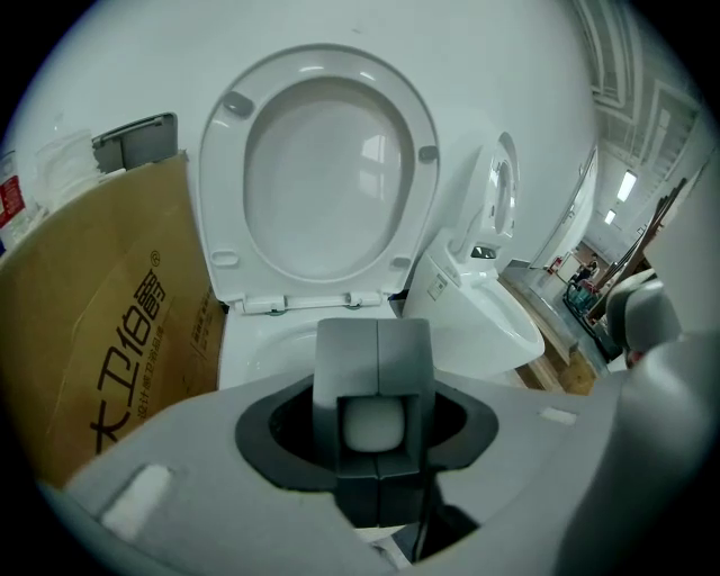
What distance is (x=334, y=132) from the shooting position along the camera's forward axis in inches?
6.78

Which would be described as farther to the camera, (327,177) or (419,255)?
(419,255)

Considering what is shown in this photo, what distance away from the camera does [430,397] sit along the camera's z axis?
0.071 meters

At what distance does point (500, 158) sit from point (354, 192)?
0.639 meters

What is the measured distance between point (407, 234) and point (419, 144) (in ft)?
0.485

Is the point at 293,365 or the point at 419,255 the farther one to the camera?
the point at 419,255

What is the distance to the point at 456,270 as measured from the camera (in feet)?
1.854

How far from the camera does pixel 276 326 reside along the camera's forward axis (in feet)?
0.957

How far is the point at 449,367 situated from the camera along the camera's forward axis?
2.219 ft

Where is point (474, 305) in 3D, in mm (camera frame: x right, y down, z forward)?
(376, 66, 512)

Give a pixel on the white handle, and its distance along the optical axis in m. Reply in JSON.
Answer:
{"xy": [375, 424], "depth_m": 0.073}

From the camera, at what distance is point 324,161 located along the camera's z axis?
0.192m

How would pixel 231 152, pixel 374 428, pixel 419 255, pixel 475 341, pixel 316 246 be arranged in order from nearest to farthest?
pixel 374 428 < pixel 231 152 < pixel 316 246 < pixel 475 341 < pixel 419 255

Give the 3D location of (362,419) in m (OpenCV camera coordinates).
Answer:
(0.000, 0.069, 0.074)

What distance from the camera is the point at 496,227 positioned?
62.6 cm

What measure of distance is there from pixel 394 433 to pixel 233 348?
284mm

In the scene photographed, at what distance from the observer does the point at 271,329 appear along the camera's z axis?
286 mm

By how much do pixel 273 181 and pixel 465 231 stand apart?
1.906 feet
